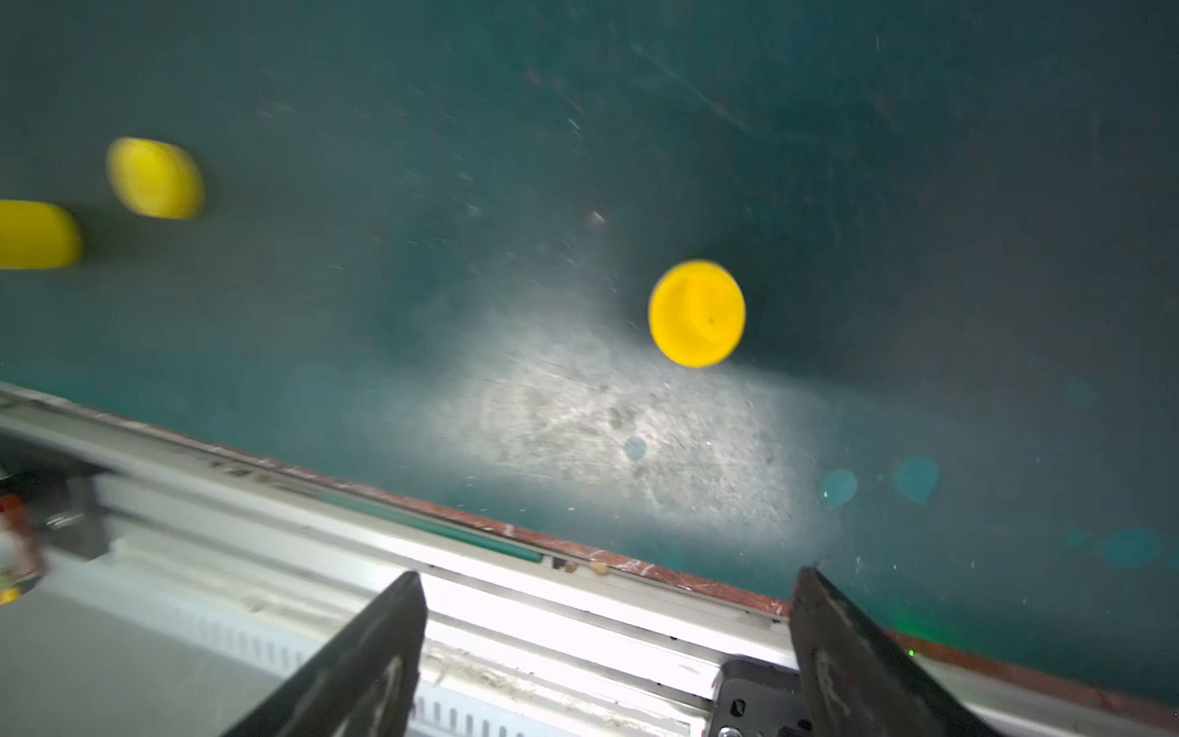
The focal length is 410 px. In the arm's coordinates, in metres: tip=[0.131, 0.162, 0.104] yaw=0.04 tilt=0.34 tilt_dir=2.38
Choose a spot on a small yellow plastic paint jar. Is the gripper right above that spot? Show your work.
Small yellow plastic paint jar: at (696, 312)
Going straight down, the gripper lands at: (651, 435)
Offset right in the image ≈ 0.017 m
Offset up in the image ≈ 0.055 m
Image right, in the arm's axes = (cos(yaw), sin(yaw)) = (cos(0.04), sin(0.04)) = (0.999, 0.040)
Image up, in the arm's axes = (-sin(yaw), cos(yaw)) = (-0.040, 0.999)
Move = offset right × image right + offset up × image up = 0.017 × (0.999, 0.040) + 0.055 × (-0.040, 0.999) = (0.015, 0.056) m
Target = tip + move = (0.131, 0.162) + (0.015, 0.056) = (0.146, 0.218) m
Length of the move = √(0.015² + 0.056²) = 0.058 m
Lined up (within 0.02 m)? 0.058 ≥ 0.02, so no
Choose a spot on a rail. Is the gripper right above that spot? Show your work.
Rail: at (574, 613)
Going straight down, the gripper lands at: (651, 435)
Offset right in the image ≈ -0.037 m
Offset up in the image ≈ -0.097 m
Image right, in the arm's axes = (cos(yaw), sin(yaw)) = (cos(0.04), sin(0.04)) = (0.999, 0.040)
Image up, in the arm's axes = (-sin(yaw), cos(yaw)) = (-0.040, 0.999)
Move = offset right × image right + offset up × image up = -0.037 × (0.999, 0.040) + (-0.097) × (-0.040, 0.999) = (-0.033, -0.098) m
Target = tip + move = (0.131, 0.162) + (-0.033, -0.098) = (0.098, 0.064) m
Length of the move = √((-0.033)² + (-0.098)²) = 0.103 m
Lined up (within 0.02 m)? 0.103 ≥ 0.02, so no
